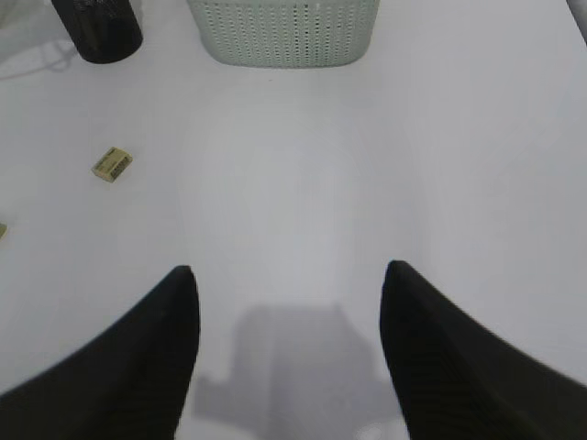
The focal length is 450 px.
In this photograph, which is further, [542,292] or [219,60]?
[219,60]

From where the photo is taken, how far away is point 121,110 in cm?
47.7

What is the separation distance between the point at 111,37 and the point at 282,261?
13.30 inches

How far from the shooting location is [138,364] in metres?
0.08

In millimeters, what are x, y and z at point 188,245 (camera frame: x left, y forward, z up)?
(90, 377, -35)

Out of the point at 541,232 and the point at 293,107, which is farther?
the point at 293,107

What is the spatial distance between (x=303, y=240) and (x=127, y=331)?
0.945ft

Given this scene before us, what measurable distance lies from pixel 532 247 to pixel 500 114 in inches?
5.67

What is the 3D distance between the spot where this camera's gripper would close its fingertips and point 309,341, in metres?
0.22

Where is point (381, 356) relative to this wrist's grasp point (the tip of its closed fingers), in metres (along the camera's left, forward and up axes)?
(-0.061, 0.194, -0.081)

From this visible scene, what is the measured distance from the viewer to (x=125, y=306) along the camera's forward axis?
0.35 meters

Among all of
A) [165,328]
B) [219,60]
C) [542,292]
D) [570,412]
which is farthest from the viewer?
[219,60]

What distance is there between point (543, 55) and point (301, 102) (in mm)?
259

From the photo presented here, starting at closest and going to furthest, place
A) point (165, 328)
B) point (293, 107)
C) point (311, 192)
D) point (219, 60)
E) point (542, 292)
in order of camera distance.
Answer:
point (165, 328), point (542, 292), point (311, 192), point (293, 107), point (219, 60)

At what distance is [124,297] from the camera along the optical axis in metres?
0.35

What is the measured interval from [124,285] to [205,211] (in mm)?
89

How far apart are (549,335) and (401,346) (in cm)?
26.7

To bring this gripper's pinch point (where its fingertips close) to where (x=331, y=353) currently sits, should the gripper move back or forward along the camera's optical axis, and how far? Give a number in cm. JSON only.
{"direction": "forward", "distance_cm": 19.8}

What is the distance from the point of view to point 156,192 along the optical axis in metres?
0.41

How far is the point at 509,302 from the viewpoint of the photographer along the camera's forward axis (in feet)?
1.08

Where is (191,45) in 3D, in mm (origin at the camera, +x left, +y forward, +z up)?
(123, 531, 185)

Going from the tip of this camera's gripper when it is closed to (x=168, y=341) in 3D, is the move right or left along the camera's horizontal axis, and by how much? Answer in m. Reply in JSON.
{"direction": "left", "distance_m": 0.026}

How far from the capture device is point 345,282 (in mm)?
348

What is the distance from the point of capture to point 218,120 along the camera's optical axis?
1.503 ft

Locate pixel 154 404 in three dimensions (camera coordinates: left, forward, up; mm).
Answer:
(27, 87, -39)

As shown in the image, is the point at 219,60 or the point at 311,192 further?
the point at 219,60

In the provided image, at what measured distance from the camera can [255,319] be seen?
0.34 metres
